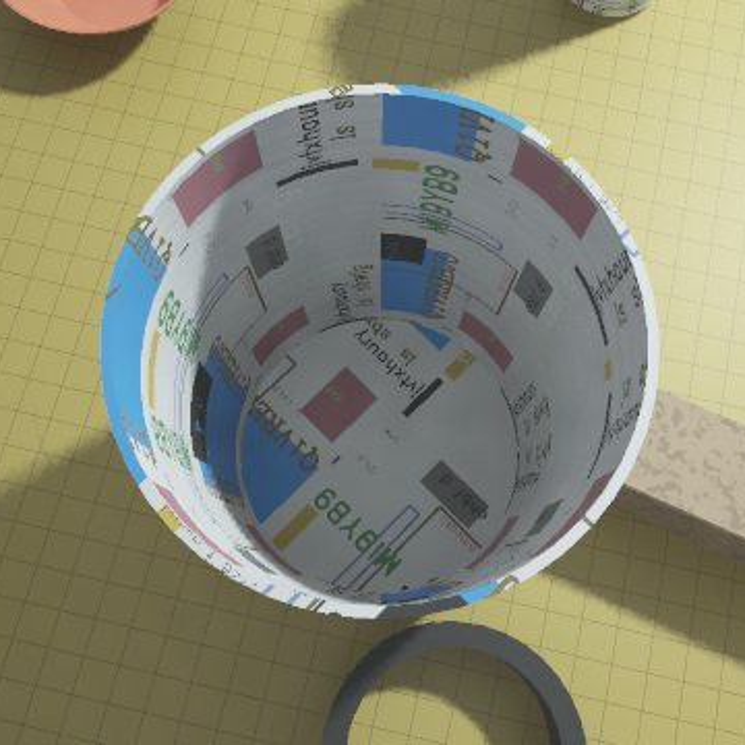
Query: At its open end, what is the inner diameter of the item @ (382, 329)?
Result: approximately 12.3 cm
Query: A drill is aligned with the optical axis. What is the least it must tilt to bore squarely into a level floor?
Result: approximately 15°
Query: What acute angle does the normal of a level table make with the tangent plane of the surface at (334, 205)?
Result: approximately 1°
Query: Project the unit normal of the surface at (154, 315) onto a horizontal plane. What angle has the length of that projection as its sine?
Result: approximately 90°
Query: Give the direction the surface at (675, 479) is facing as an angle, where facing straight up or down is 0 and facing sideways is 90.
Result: approximately 0°
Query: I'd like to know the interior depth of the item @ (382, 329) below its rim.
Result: approximately 15.7 cm
